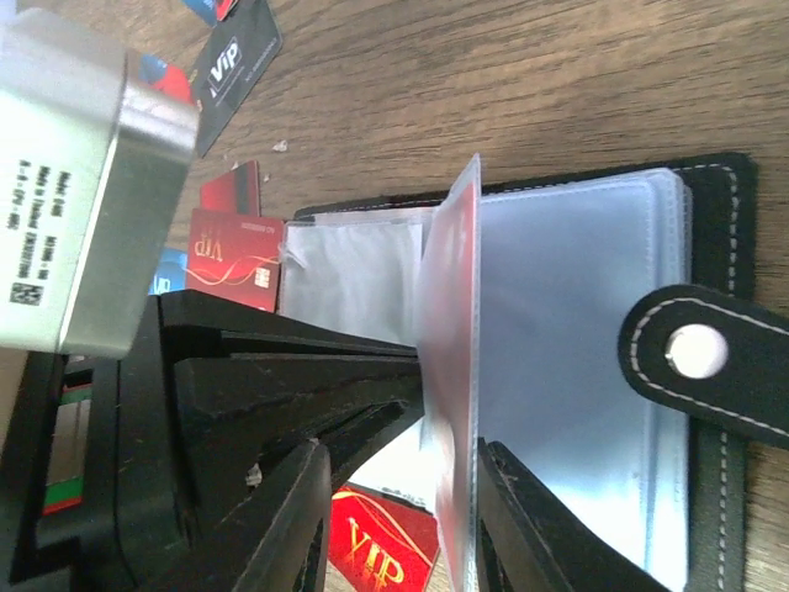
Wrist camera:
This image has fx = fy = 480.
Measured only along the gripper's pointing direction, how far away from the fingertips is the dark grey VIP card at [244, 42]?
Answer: 0.195 m.
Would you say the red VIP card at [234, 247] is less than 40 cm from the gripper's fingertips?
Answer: Yes.
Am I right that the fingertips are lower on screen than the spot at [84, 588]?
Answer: No.
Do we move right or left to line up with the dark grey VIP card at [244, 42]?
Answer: Left.
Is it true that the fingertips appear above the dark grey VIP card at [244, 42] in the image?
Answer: No.
